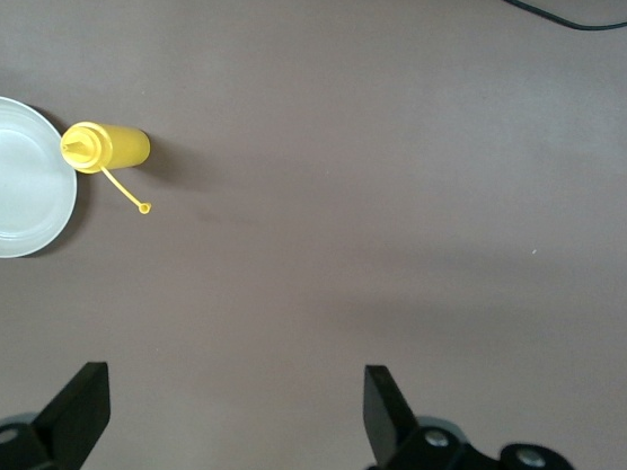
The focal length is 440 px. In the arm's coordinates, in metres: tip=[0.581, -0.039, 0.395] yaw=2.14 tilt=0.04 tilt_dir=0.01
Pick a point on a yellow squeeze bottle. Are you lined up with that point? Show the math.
Yellow squeeze bottle: pixel (94, 147)
Going straight down, the gripper lands at: (263, 217)
Error right in the image ≈ -0.149 m
Error up in the image ≈ 0.088 m
Image right, in the arm's axes = (cos(yaw), sin(yaw)) = (cos(2.14), sin(2.14)) = (-0.539, 0.842)
Image up, in the arm's axes = (-sin(yaw), cos(yaw)) = (-0.842, -0.539)
Move = error right × image right + error up × image up = -0.149 × (-0.539, 0.842) + 0.088 × (-0.842, -0.539) = (0.006, -0.173) m
Goal = tip + move = (0.581, -0.039) + (0.006, -0.173) = (0.587, -0.212) m
Length of the move = √(0.006² + (-0.173)²) = 0.173 m
Lined up (within 0.02 m)? 0.173 ≥ 0.02, so no
